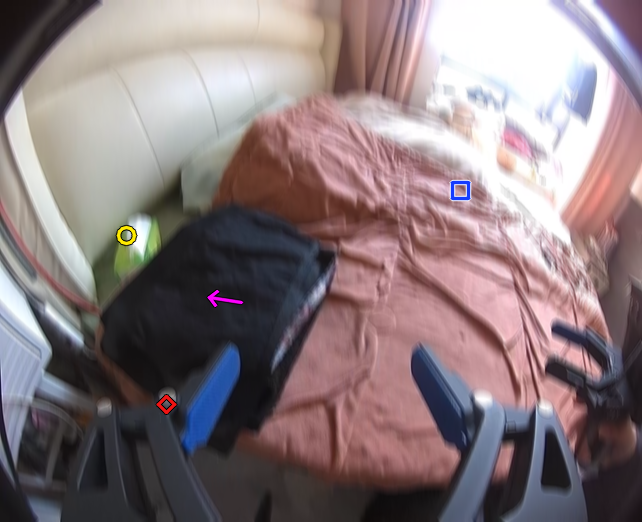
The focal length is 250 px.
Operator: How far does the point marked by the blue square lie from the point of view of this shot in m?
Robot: Approx. 0.801 meters.
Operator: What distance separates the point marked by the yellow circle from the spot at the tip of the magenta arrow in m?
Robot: Approx. 0.322 meters.
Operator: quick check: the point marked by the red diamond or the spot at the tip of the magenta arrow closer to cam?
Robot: The point marked by the red diamond.
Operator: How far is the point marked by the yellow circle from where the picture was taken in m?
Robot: Approx. 0.373 meters.
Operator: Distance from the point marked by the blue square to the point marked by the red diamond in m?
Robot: Approx. 1.017 meters.
